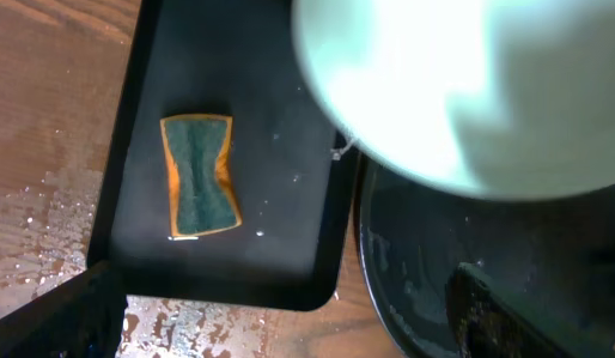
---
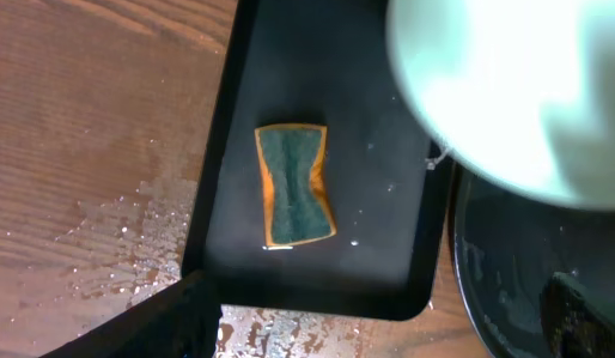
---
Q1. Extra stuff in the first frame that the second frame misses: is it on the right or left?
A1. right

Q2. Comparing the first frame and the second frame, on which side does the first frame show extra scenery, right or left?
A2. right

